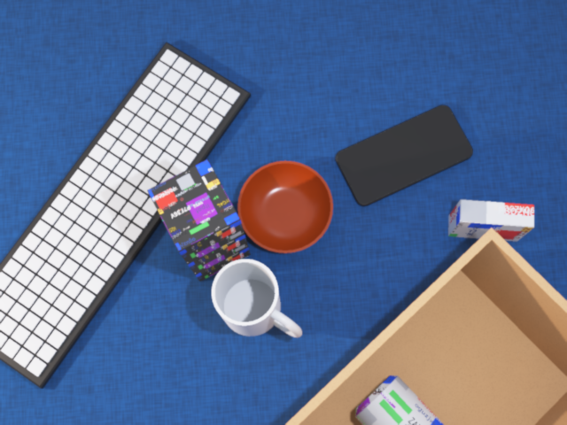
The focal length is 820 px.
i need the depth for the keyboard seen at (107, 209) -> 98.7 centimetres.
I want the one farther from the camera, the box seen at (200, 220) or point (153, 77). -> Point (153, 77).
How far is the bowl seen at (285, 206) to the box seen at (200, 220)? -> 20.4 centimetres.
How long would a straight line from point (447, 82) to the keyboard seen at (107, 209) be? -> 45.4 centimetres.
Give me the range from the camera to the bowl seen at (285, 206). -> 99.7 centimetres.
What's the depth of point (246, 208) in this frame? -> 98.3 centimetres.
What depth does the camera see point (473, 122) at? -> 102.4 centimetres.
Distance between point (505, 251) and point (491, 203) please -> 12.1 centimetres.
